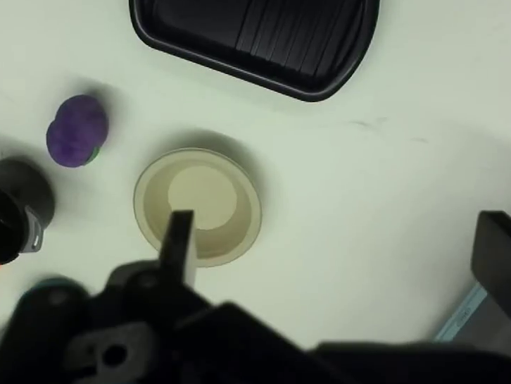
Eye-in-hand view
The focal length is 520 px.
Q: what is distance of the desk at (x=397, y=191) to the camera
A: 61.2 centimetres.
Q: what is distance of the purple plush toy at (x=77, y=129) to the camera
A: 57.0 centimetres.
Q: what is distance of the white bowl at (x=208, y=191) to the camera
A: 64.4 centimetres.
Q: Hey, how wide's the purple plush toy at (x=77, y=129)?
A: 6.0 centimetres.
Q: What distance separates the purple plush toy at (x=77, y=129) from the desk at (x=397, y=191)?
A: 37.5 centimetres.
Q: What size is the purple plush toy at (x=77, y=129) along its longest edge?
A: 8.8 centimetres.
